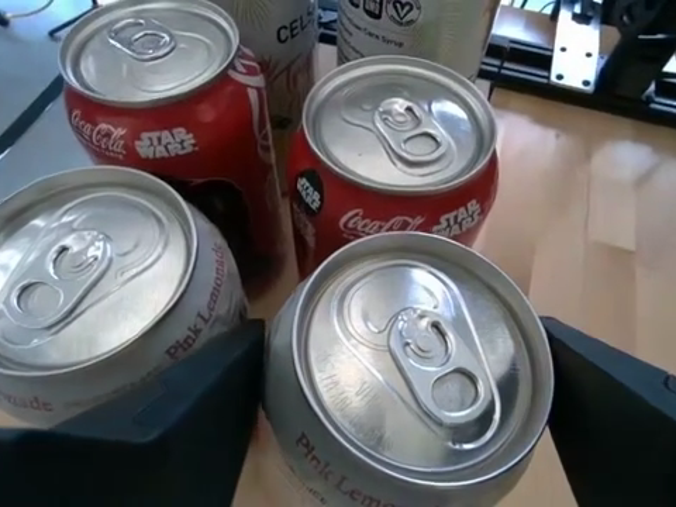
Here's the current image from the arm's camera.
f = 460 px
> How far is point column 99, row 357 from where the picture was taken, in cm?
8.7
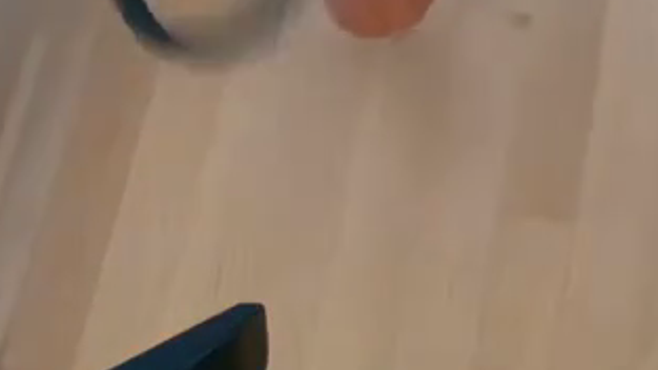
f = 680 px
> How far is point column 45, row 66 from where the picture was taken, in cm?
48.6
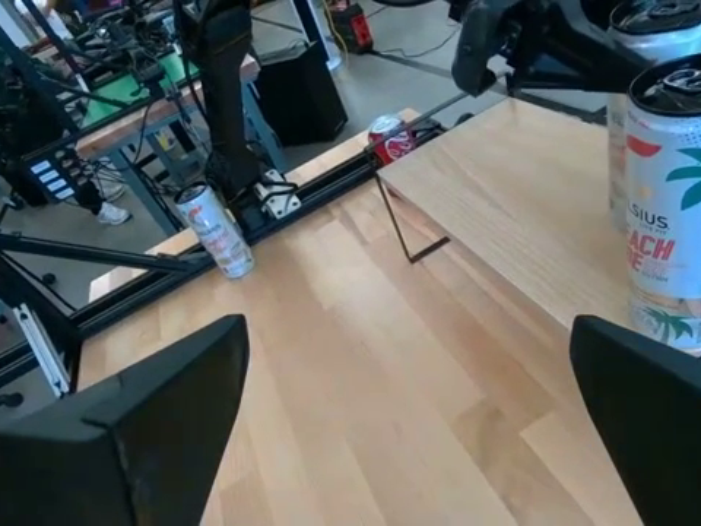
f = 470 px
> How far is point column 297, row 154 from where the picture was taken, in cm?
306.7
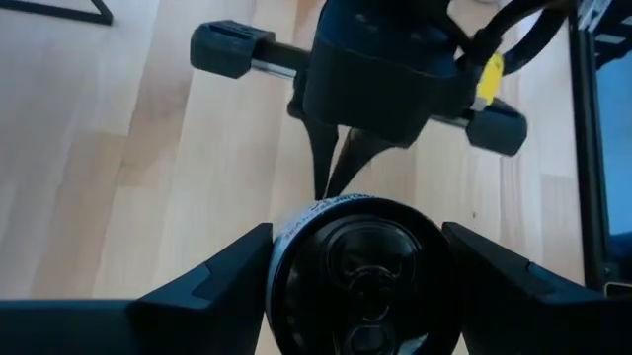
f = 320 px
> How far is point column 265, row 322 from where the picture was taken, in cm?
27.1
